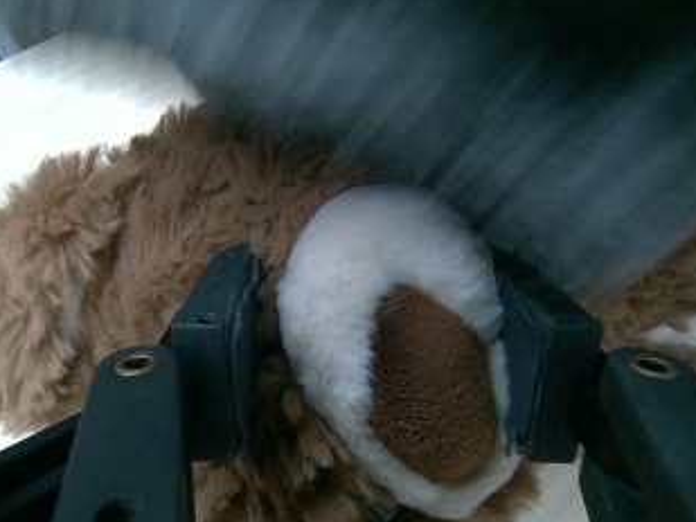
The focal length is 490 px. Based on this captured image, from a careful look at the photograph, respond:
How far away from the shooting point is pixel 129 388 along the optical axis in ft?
0.199

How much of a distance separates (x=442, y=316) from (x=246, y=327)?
3.1 centimetres

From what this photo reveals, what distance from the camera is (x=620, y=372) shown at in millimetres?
65

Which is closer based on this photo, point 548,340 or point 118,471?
point 118,471

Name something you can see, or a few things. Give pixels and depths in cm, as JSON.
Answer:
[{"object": "bear", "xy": [106, 259], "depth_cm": 8.9}]

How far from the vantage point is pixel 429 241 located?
0.079 m

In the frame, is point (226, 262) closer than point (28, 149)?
Yes

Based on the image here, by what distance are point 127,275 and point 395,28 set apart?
0.206 feet

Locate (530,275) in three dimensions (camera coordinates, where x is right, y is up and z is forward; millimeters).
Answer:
(31, -3, 86)

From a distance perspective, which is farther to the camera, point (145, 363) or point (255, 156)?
point (255, 156)

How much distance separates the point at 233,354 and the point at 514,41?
6.0 centimetres

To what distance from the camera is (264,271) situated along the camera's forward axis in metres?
0.088

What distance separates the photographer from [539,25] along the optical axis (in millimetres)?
67

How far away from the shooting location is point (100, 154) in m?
0.093

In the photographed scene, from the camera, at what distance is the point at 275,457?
78mm

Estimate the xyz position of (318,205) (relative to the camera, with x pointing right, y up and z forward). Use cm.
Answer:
(-0.5, 1.0, 9.0)

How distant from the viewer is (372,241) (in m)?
0.078

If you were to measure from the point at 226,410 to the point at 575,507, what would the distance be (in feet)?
0.437
